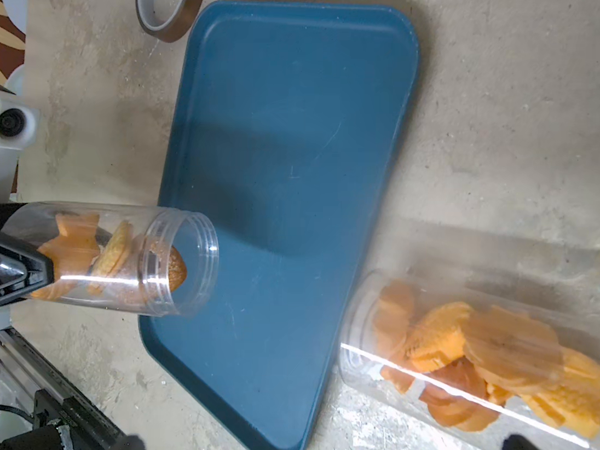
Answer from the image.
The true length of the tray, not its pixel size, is 30.9 centimetres.
